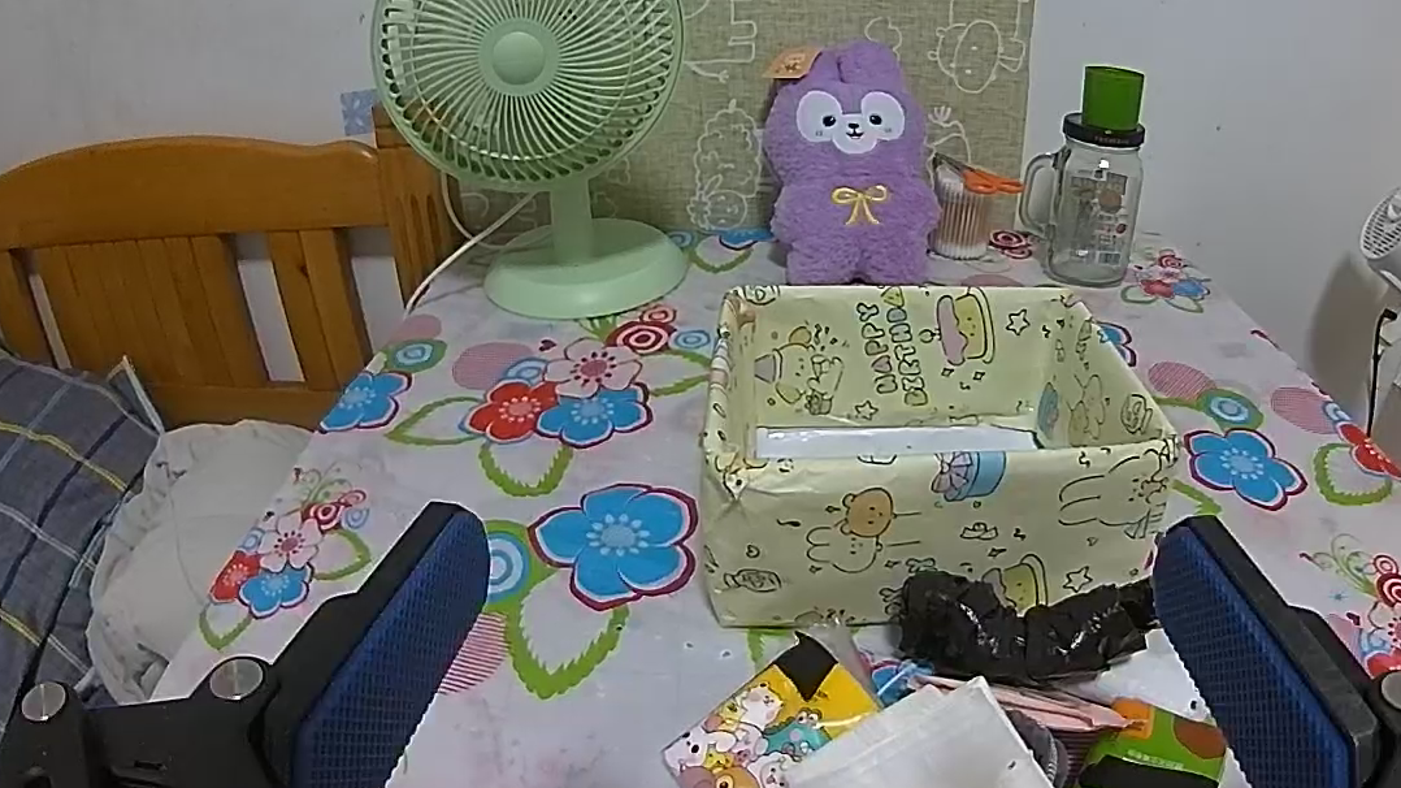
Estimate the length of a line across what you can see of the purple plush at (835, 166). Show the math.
Real size ≈ 12.4 cm
Edge pixels: (777, 172), (925, 158)
Size in pixels = sqrt((925 - 777)^2 + (172 - 158)^2) = 149 px
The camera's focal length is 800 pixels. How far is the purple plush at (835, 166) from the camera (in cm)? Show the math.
Depth = focal length * real size / size in pixels = 800 * 12.4 / 149 = 66.6 cm
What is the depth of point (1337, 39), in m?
0.740
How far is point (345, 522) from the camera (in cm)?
36.5
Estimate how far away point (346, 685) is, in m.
0.067
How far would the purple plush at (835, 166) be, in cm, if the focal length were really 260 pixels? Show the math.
Depth = focal length * real size / size in pixels = 260 * 12.4 / 149 = 21.6 cm
